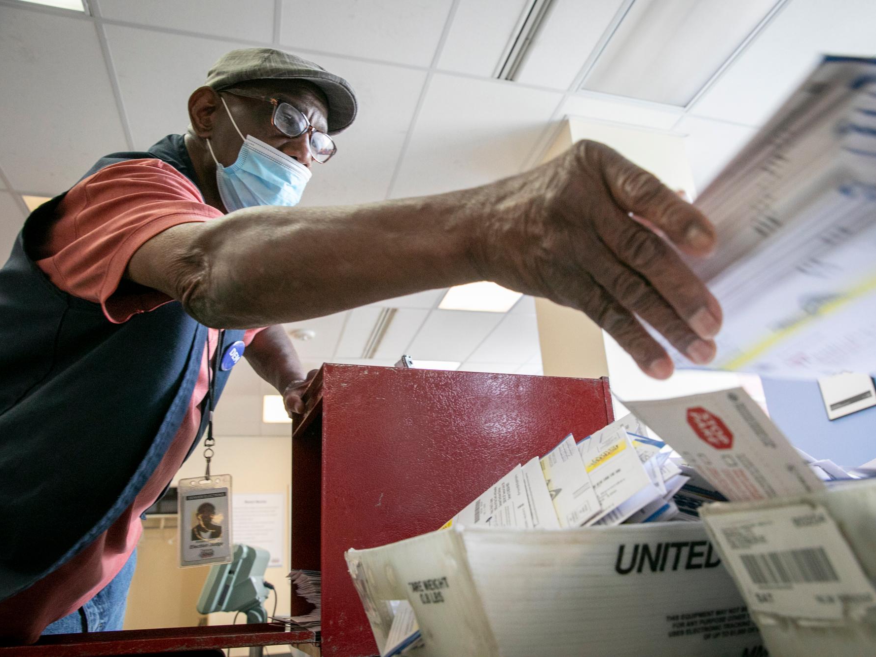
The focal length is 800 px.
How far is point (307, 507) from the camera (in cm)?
106.9
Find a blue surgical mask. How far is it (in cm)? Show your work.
Pixel: (259, 174)
Endpoints: (210, 156), (305, 186)
Span in pixels = √((305 − 210)² + (186 − 156)²) = 100 px
Real span ≈ 15.4 cm
Distance = focal length × real span / span in pixels = 800 × 15.4 / 100 = 123.2 cm
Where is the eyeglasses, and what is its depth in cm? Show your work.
Pixel: (295, 125)
Endpoints: (226, 89), (333, 154)
Span in pixels = √((333 − 226)² + (154 − 89)²) = 125 px
Real span ≈ 19.9 cm
Distance = focal length × real span / span in pixels = 800 × 19.9 / 125 = 127.4 cm
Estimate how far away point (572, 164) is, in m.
0.58
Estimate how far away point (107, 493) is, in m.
0.88
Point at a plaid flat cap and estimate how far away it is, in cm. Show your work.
Pixel: (285, 70)
Endpoints: (220, 58), (356, 101)
Span in pixels = √((356 − 220)² + (101 − 58)²) = 143 px
Real span ≈ 22.2 cm
Distance = focal length × real span / span in pixels = 800 × 22.2 / 143 = 124.2 cm
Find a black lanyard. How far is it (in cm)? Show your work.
Pixel: (209, 397)
Endpoints: (207, 478), (219, 328)
Span in pixels = √((219 − 207)² + (478 − 328)²) = 150 px
Real span ≈ 20.9 cm
Distance = focal length × real span / span in pixels = 800 × 20.9 / 150 = 111.5 cm
